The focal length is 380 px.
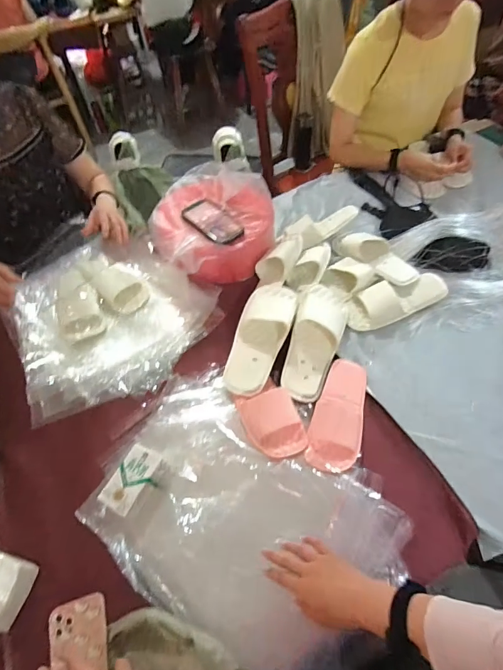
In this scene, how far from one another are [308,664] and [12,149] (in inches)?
46.72

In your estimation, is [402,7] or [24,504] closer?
[24,504]

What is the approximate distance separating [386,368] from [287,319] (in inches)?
8.98

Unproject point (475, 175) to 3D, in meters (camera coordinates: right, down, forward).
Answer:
(0.626, -0.447, 1.066)

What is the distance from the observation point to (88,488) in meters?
0.724

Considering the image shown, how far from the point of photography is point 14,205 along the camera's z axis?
949 millimetres

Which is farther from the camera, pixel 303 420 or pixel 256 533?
pixel 303 420

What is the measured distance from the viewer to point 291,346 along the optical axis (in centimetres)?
78.6

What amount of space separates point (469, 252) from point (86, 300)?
880 mm

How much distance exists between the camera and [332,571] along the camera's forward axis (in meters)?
0.492

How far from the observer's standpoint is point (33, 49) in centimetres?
181.3

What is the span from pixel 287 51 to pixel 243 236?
810mm

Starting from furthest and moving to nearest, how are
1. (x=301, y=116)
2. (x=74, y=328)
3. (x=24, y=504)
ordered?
(x=301, y=116), (x=74, y=328), (x=24, y=504)

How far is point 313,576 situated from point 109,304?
663 millimetres

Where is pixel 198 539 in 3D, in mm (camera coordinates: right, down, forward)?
(-85, 327, 613)

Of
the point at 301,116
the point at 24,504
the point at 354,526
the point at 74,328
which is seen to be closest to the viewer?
the point at 354,526

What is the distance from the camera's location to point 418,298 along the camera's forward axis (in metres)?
0.850

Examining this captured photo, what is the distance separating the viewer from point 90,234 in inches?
38.46

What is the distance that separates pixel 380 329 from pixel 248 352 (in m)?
0.294

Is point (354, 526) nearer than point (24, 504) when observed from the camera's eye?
Yes

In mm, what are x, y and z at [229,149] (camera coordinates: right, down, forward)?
(-69, -572, 1173)

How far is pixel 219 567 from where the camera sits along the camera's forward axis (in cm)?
59.9

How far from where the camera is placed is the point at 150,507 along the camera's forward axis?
65.3 cm
